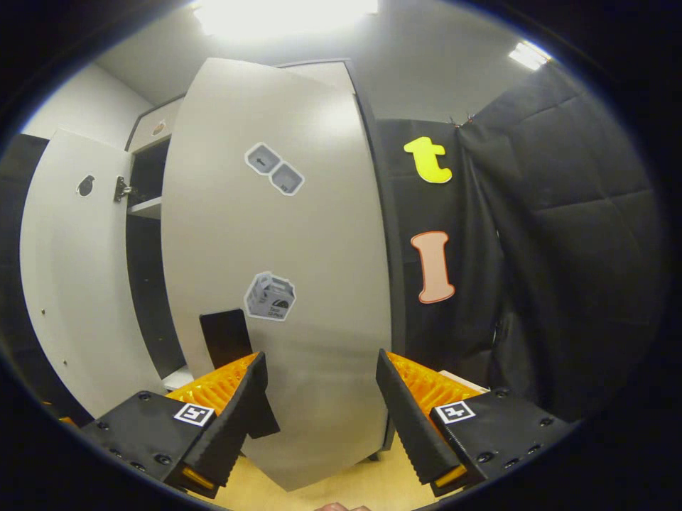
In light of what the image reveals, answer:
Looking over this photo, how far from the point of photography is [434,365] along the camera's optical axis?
0.76 m

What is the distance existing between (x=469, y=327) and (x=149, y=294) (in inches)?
41.95

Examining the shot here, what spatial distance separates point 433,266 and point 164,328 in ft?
2.85

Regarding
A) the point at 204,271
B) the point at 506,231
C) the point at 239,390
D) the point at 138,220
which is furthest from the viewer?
the point at 506,231

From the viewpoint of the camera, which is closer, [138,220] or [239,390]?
[239,390]

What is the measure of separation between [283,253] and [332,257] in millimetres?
57

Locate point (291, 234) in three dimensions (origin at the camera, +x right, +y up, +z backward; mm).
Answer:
(-57, 28, -257)

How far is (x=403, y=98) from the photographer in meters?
0.93

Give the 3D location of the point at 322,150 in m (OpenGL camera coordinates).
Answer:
(-0.022, 0.154, -0.265)

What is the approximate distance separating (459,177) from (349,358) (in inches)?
37.32

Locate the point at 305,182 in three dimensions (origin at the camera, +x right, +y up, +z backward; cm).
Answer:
(-4.1, 10.1, -26.1)

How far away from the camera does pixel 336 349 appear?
0.857 feet

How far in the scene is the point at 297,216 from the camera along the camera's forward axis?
25.8cm

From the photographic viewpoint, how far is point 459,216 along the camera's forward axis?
0.83 metres

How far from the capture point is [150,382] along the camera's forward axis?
0.27 metres

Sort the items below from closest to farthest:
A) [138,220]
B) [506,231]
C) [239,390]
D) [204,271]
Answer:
[239,390], [204,271], [138,220], [506,231]

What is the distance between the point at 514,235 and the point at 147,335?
3.788 ft

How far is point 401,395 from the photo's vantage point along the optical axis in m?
0.09

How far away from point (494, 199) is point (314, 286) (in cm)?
87.2

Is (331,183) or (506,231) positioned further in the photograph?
(506,231)

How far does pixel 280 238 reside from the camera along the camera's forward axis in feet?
0.84

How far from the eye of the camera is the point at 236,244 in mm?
249

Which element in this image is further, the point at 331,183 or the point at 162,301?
the point at 162,301
